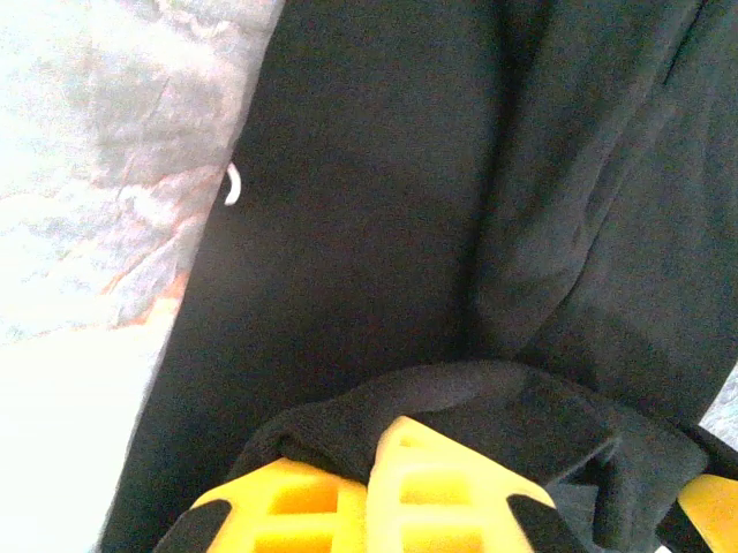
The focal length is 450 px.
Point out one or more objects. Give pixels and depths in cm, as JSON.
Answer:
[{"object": "black t-shirt", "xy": [382, 207], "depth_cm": 13.9}]

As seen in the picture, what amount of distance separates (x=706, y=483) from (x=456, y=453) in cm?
15.7

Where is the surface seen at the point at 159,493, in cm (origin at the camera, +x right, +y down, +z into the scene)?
(-6.3, 6.7, 14.0)

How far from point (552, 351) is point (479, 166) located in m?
0.079

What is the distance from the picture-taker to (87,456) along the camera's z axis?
0.128m

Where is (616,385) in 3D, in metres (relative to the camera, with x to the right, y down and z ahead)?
(0.108, 0.046, 0.192)

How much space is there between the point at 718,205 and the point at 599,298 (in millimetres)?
72

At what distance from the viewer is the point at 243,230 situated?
0.412ft

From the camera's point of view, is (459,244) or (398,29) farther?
(459,244)

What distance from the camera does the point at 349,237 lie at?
13.8cm

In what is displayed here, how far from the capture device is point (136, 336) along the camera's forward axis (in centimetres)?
12.4

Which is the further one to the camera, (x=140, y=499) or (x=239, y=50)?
(x=140, y=499)

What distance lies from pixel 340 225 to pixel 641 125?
116 mm

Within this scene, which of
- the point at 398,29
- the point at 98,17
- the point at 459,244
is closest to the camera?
the point at 98,17

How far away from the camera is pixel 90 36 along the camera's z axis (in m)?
0.100

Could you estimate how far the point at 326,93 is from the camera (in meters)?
0.123

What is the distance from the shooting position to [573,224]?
5.93 inches

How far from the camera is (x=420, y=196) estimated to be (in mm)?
143
